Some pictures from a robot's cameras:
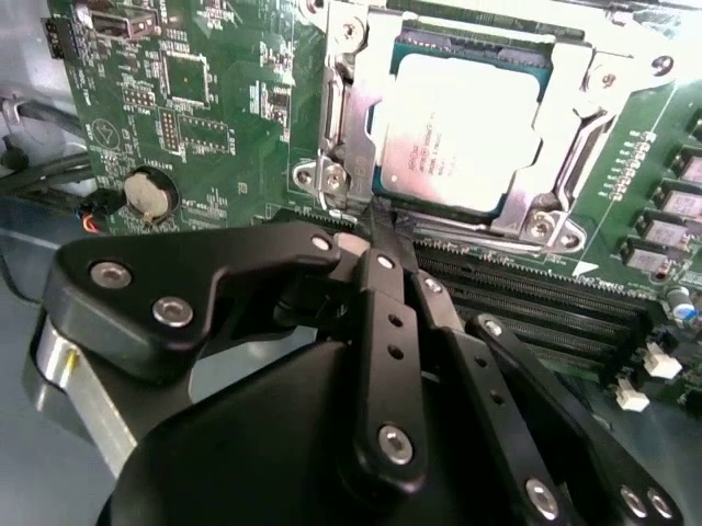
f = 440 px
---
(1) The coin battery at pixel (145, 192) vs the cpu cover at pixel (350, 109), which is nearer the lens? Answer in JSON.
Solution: {"value": "cpu cover"}
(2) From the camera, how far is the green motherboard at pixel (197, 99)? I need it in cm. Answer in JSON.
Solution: {"value_cm": 15.2}
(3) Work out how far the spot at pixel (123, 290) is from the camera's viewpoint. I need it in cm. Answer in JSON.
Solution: {"value_cm": 7.0}
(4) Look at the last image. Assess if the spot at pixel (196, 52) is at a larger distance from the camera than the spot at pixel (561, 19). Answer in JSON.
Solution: {"value": true}
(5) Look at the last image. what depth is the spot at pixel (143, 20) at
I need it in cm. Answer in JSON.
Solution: {"value_cm": 13.7}
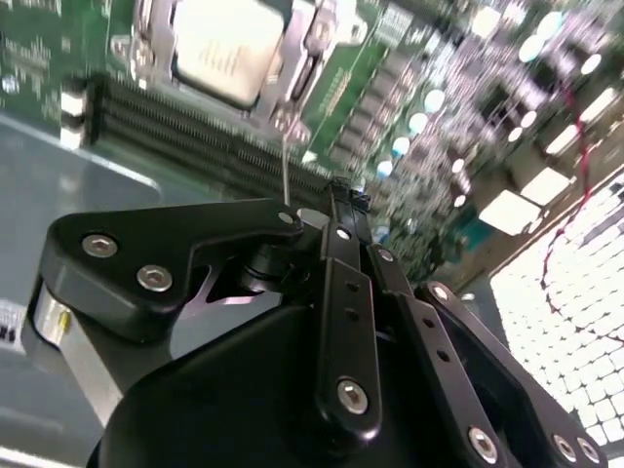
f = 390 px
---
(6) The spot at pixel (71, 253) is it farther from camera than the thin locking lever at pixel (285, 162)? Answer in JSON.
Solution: {"value": false}
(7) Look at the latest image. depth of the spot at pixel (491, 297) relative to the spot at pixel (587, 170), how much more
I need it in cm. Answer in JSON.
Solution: {"value_cm": 2.6}
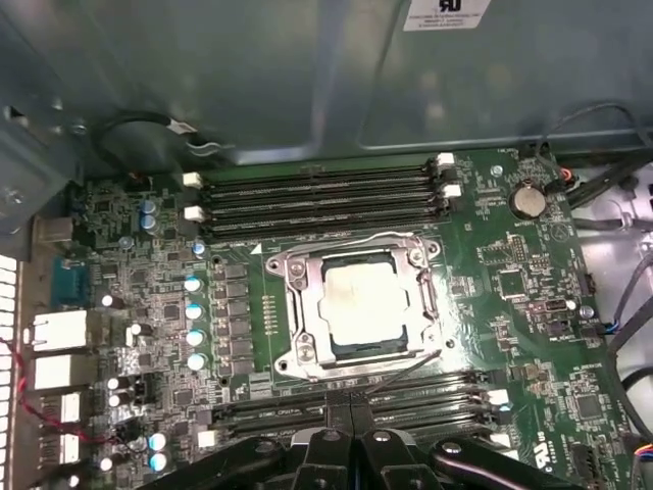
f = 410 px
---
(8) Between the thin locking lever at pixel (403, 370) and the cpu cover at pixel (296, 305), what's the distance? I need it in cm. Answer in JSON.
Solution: {"value_cm": 6.9}
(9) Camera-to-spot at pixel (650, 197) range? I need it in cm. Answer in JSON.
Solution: {"value_cm": 27.0}
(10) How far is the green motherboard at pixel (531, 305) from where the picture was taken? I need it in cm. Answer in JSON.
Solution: {"value_cm": 23.9}
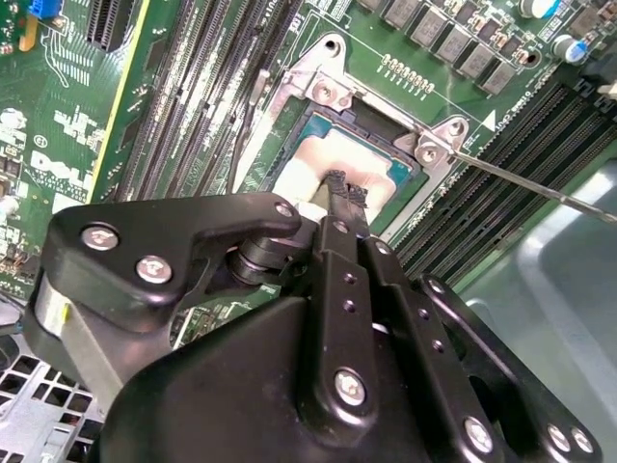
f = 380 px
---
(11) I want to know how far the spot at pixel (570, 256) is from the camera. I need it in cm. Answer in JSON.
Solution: {"value_cm": 15.5}
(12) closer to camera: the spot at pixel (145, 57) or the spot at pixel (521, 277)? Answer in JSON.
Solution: {"value": "spot at pixel (145, 57)"}
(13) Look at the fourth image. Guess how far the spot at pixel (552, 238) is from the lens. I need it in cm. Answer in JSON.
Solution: {"value_cm": 16.6}
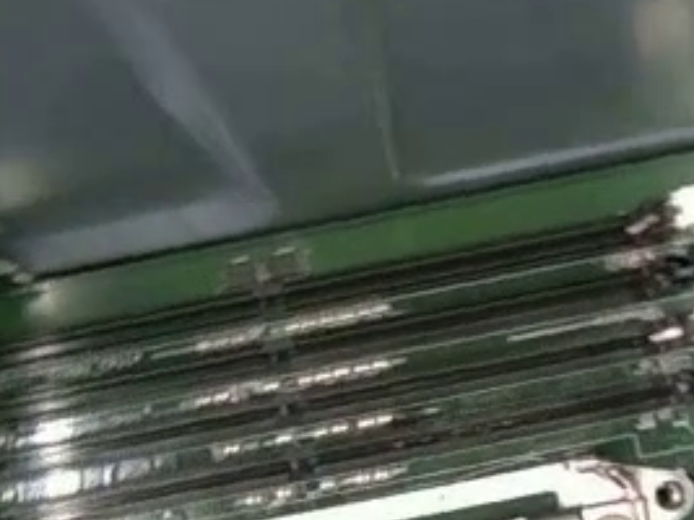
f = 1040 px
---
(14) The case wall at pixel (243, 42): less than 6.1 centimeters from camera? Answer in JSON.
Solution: {"value": false}
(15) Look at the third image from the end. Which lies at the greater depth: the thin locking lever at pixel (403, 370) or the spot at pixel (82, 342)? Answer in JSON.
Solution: {"value": "thin locking lever at pixel (403, 370)"}
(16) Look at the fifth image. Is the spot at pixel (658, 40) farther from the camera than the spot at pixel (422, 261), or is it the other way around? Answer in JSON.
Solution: {"value": "spot at pixel (422, 261)"}
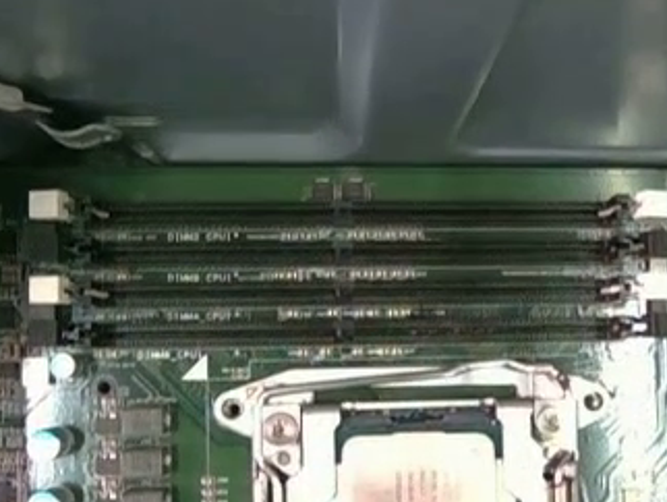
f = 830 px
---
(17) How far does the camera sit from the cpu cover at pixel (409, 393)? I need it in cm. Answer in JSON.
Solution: {"value_cm": 20.7}
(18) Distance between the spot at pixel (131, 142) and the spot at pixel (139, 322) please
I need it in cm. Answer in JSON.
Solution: {"value_cm": 4.5}
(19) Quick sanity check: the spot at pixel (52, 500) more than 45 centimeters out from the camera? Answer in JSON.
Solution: {"value": false}
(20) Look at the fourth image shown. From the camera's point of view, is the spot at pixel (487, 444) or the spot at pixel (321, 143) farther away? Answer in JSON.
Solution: {"value": "spot at pixel (321, 143)"}
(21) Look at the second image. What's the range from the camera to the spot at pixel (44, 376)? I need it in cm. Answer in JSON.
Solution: {"value_cm": 13.8}
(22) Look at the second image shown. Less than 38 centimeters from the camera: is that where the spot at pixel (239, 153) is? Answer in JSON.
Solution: {"value": true}
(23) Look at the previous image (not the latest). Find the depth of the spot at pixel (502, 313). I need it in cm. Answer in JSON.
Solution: {"value_cm": 19.0}
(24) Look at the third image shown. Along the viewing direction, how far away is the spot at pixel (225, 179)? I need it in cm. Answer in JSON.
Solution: {"value_cm": 24.2}
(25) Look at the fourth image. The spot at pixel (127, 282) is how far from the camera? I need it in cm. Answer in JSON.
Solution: {"value_cm": 6.5}
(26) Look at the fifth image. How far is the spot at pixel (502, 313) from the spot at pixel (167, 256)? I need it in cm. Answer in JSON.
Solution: {"value_cm": 6.4}
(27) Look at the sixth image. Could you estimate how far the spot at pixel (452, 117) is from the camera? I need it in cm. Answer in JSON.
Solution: {"value_cm": 18.6}
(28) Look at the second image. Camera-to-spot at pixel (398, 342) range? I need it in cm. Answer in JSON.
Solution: {"value_cm": 9.1}
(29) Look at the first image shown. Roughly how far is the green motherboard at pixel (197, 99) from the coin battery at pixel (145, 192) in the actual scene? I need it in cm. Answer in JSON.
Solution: {"value_cm": 4.8}
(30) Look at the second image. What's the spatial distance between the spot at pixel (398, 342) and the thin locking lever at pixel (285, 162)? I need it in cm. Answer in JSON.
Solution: {"value_cm": 14.0}
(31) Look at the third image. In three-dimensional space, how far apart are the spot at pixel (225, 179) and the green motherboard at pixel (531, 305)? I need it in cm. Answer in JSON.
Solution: {"value_cm": 19.7}
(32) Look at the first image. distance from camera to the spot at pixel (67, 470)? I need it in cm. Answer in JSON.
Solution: {"value_cm": 13.2}
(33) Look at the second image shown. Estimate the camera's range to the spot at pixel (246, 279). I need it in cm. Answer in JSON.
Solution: {"value_cm": 10.9}
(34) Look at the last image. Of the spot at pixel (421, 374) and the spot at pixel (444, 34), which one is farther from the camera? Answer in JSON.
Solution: {"value": "spot at pixel (421, 374)"}
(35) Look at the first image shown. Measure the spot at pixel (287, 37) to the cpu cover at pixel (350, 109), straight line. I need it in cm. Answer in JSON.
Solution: {"value_cm": 2.9}
